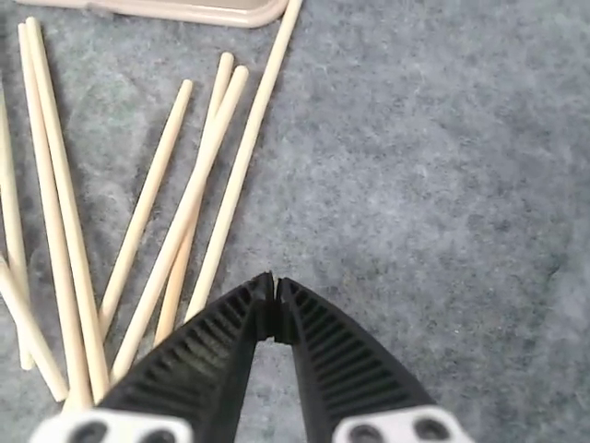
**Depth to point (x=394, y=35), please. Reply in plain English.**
Close to 7.1 inches.

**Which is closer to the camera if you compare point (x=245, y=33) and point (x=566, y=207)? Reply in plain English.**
Point (x=566, y=207) is closer to the camera.

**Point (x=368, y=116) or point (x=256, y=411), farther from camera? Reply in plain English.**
Point (x=368, y=116) is further.

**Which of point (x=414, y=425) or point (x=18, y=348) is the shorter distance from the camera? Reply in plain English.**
The nearer one is point (x=414, y=425).

